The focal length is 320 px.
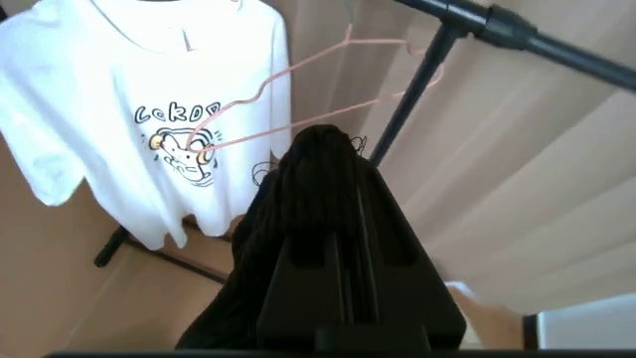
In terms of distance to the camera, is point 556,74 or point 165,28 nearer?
point 165,28

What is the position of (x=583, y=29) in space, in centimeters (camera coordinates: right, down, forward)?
(42.9, -23.7, 51.5)

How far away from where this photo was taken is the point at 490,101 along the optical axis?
0.674 m

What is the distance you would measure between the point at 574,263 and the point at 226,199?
1087 mm

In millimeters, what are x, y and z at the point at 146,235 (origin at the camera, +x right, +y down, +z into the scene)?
(-472, 160, 914)

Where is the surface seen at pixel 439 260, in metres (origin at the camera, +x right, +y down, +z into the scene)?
(0.493, 0.322, 1.282)

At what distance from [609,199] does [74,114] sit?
3.660 feet

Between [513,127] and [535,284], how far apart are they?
0.788m

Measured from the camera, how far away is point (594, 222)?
83.7 centimetres

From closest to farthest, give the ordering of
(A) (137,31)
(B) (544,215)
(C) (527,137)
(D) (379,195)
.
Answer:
(D) (379,195)
(A) (137,31)
(C) (527,137)
(B) (544,215)

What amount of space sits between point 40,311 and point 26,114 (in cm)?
99.9

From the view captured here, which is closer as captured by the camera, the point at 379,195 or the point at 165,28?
the point at 379,195

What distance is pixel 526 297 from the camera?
1287mm

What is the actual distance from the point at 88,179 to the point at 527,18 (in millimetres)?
839

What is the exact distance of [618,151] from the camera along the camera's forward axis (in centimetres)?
65.6

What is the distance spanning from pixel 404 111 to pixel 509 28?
15.1 cm

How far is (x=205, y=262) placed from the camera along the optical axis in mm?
1310

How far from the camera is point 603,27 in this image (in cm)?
50.6

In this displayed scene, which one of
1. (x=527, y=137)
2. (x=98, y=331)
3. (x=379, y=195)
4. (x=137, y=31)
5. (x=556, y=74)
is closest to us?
(x=379, y=195)

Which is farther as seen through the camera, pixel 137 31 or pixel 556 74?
pixel 556 74

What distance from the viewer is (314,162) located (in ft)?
0.346

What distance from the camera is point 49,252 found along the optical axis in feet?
4.050

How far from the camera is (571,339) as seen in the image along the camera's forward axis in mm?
1167
